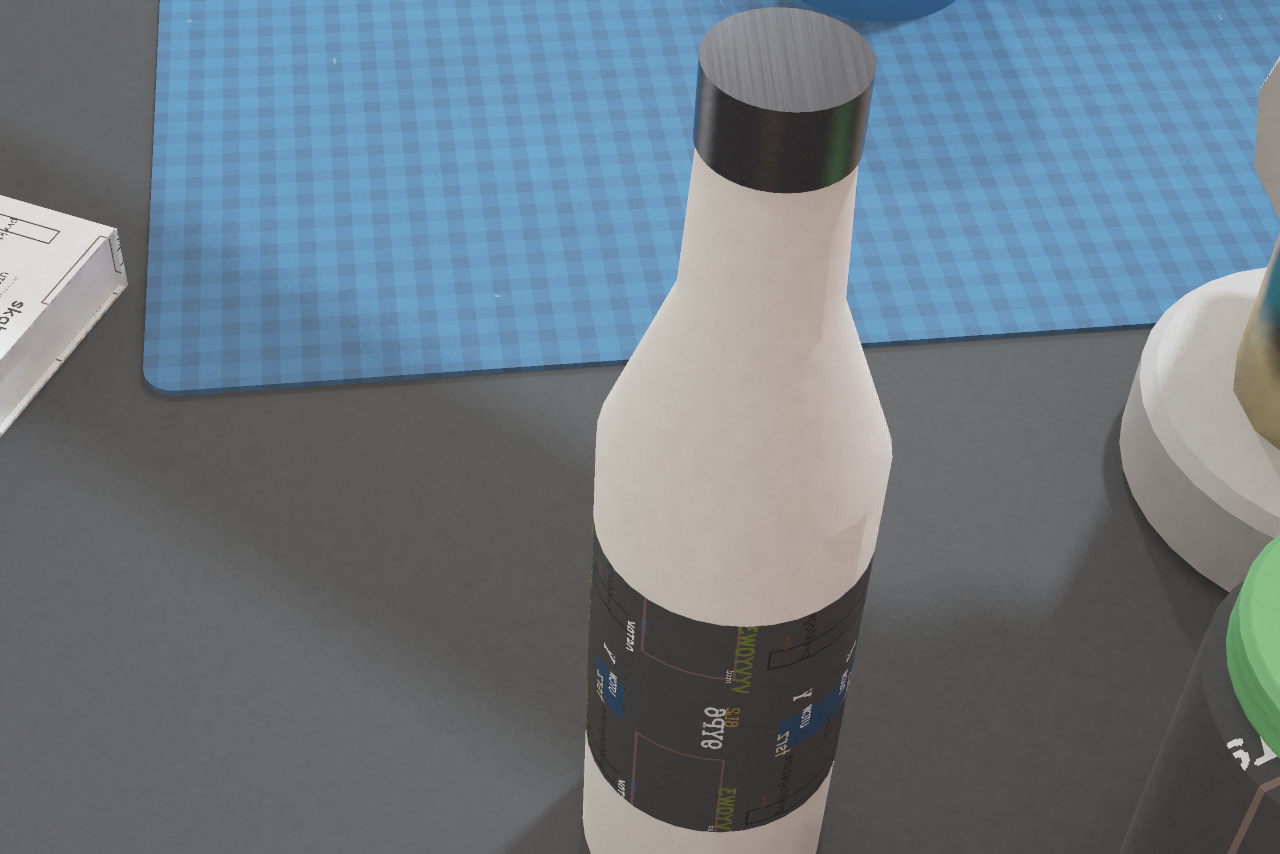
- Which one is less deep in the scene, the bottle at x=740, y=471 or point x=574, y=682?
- The bottle at x=740, y=471.
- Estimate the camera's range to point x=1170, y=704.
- 0.530 meters.
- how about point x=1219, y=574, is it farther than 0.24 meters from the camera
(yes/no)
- Yes.
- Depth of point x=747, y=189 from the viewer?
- 0.338 meters.
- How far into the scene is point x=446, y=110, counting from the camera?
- 0.694 meters.
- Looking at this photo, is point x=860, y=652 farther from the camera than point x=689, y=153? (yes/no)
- No.
